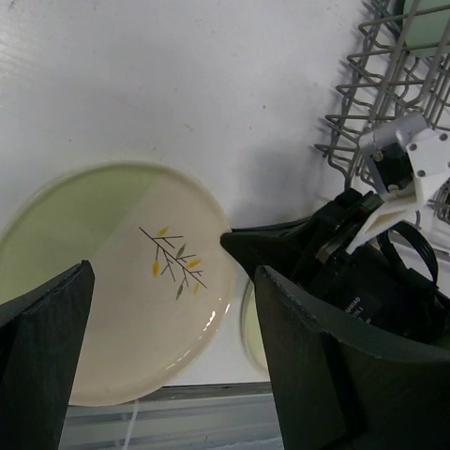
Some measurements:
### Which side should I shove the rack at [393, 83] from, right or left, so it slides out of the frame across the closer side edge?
left

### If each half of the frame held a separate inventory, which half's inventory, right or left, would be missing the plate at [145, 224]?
right

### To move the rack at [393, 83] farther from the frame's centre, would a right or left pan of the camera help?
left

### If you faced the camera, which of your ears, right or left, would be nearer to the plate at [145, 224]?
right

